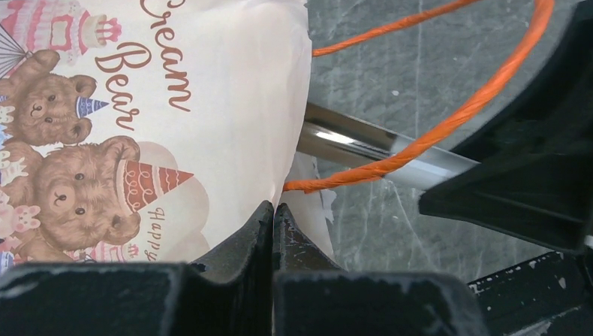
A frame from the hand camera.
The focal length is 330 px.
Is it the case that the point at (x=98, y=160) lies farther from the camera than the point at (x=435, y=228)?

Nope.

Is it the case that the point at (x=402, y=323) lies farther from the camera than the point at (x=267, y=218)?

Nope.

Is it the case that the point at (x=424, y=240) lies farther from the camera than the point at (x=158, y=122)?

Yep.

